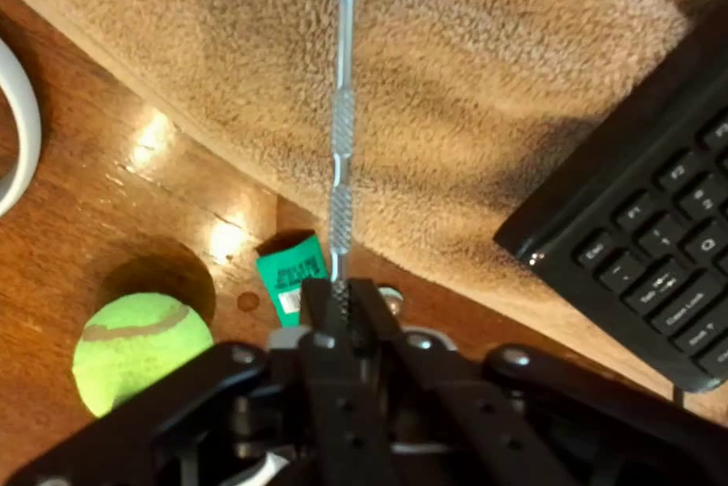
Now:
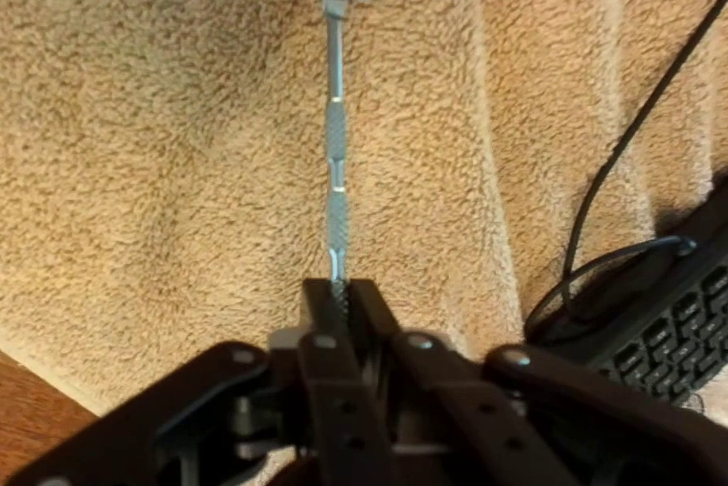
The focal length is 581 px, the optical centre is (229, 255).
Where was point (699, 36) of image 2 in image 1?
out of view
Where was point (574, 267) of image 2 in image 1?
out of view
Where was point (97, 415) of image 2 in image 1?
[154, 32]
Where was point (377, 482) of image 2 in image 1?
on the gripper
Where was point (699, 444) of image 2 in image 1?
on the gripper
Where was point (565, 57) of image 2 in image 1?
out of view
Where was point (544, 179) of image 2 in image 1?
out of view
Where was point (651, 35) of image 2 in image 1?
out of view
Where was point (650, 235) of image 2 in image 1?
out of view
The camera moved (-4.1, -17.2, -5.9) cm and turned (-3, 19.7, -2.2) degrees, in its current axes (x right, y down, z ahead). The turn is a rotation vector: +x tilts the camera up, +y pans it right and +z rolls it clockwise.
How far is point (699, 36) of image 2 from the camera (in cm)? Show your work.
Same point in image 1: out of view, so can't triangulate
Depth by eye ~ 23.7 cm
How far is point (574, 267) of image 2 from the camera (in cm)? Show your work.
Same point in image 1: out of view, so can't triangulate
Depth by eye ~ 29.6 cm
